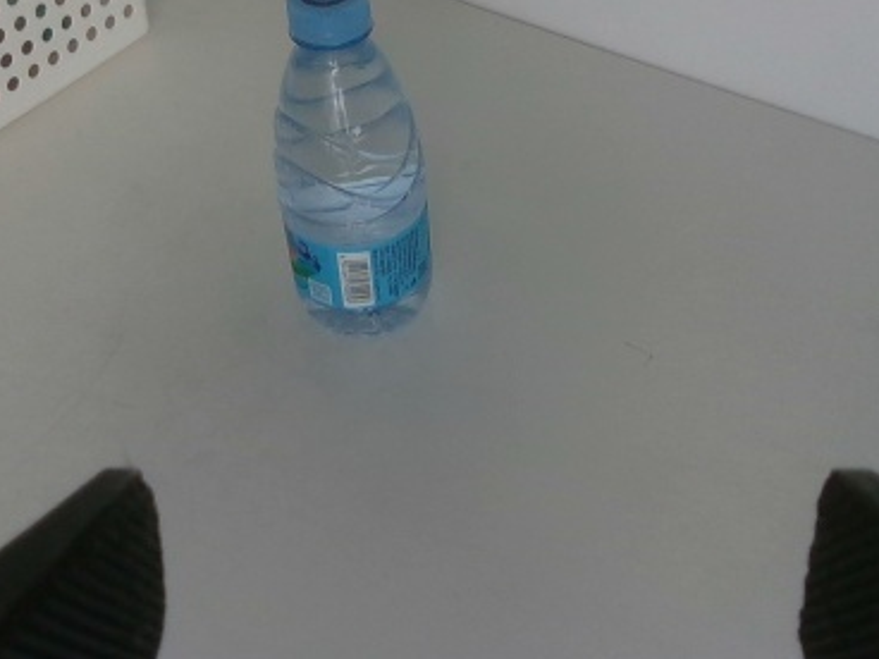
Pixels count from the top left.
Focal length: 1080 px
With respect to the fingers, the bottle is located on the left.
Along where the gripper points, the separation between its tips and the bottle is 12.5 in.
